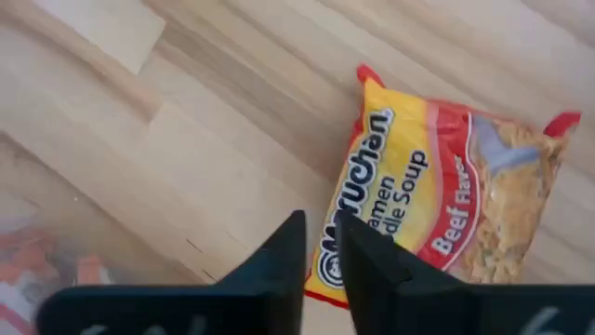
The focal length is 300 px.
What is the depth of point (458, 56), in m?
0.174
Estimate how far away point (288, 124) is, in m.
0.189
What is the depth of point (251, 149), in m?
0.194
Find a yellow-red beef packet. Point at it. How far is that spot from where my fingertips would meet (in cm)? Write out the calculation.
Where the fingertips would meet: pixel (325, 221), depth ≈ 10.9 cm
Yellow-red beef packet: pixel (446, 194), depth ≈ 14.5 cm
Ahead = object depth − fingertip depth = 14.5 − 10.9 = 3.6 cm
Right of the fingertips ≈ 6.2 cm
Down from the fingertips ≈ -0.7 cm
Distance = √(ahead² + right² + down²) = √(3.6² + 6.2² + (-0.7)²) = 7.2 cm
